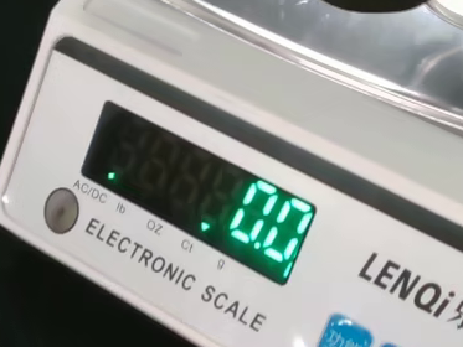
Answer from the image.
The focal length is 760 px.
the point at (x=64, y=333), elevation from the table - 0.0 centimetres
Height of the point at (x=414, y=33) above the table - 6.9 centimetres
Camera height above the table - 23.9 centimetres
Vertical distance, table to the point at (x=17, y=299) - 0.0 centimetres
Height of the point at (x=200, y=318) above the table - 2.3 centimetres
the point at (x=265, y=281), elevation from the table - 3.2 centimetres
